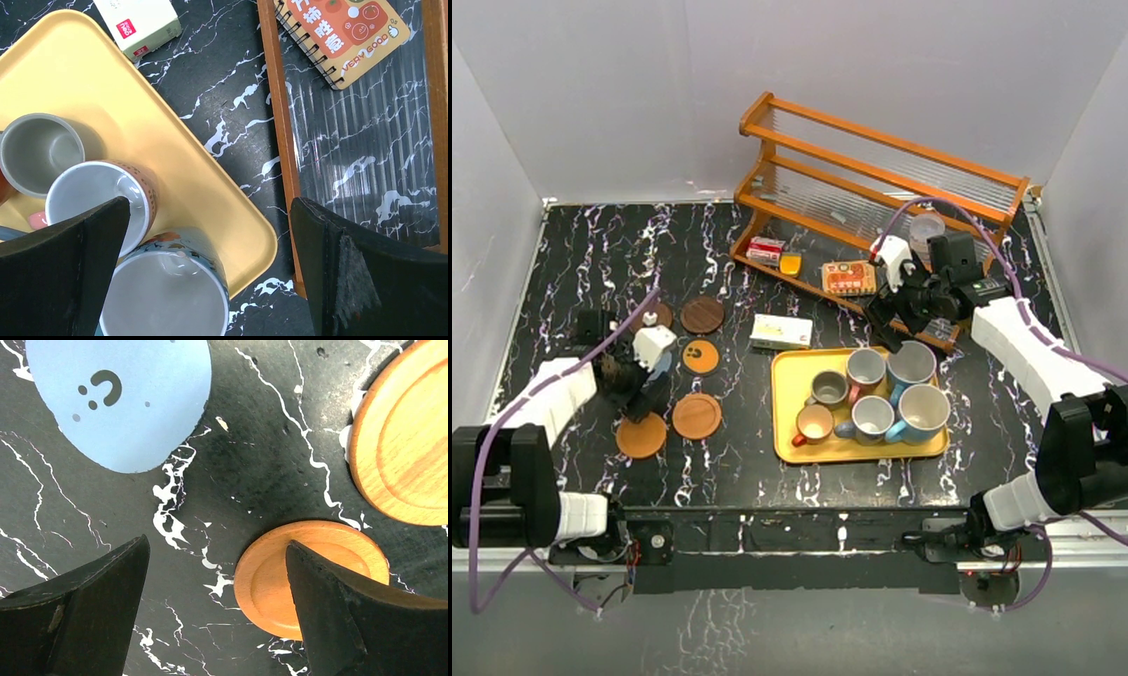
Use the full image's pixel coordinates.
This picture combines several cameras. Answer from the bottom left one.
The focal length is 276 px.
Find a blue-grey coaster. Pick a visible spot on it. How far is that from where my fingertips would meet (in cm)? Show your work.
Where the fingertips would meet: pixel (215, 544), depth ≈ 14.9 cm
Blue-grey coaster: pixel (119, 403), depth ≈ 12.8 cm
Ahead = object depth - fingertip depth = 12.8 - 14.9 = -2.1 cm
Right of the fingertips ≈ -4.5 cm
Down from the fingertips ≈ -6.9 cm
Total distance = √(ahead² + right² + down²) = √((-2.1)² + (-4.5)² + (-6.9)²) = 8.5 cm
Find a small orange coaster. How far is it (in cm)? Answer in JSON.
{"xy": [280, 581], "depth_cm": 16.3}
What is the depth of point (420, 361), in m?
0.106
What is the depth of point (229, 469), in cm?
14.1
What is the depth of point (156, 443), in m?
0.136
